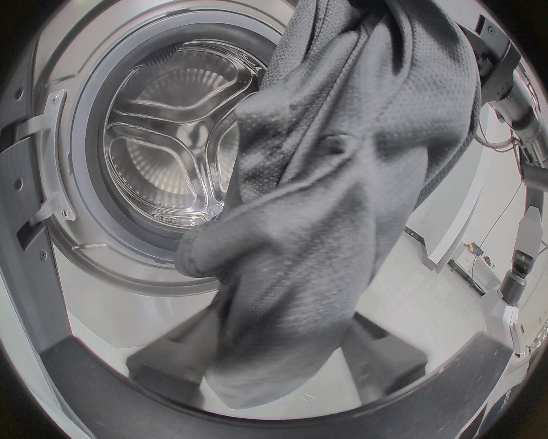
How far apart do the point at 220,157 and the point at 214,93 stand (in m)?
0.187

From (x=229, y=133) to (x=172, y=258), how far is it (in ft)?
1.243

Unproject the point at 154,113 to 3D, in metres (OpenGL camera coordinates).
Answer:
(-0.291, 0.257, -0.250)

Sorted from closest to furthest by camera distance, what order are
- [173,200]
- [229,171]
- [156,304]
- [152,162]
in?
[156,304] → [152,162] → [173,200] → [229,171]

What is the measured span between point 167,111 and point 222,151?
7.50 inches

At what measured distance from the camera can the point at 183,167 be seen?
375 mm

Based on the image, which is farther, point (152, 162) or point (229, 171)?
point (229, 171)

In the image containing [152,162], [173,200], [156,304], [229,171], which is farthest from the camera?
[229,171]

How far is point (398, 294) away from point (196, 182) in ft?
3.988

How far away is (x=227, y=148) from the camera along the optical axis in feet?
1.382

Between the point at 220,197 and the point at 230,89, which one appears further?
the point at 220,197

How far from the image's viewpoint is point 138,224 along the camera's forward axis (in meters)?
0.171

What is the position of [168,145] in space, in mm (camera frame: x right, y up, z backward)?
(-278, 194, -316)

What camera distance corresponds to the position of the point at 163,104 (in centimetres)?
25.1

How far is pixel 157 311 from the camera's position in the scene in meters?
0.197

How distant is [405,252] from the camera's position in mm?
1294

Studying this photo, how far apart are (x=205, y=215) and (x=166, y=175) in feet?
0.620

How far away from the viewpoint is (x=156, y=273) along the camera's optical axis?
171 mm

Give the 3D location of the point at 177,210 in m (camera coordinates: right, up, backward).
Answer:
(-0.311, 0.027, -0.425)

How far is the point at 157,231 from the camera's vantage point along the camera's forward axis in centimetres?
19.9

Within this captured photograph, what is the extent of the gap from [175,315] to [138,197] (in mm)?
339

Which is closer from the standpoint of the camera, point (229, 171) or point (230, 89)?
point (230, 89)

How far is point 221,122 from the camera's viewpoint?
0.360 m
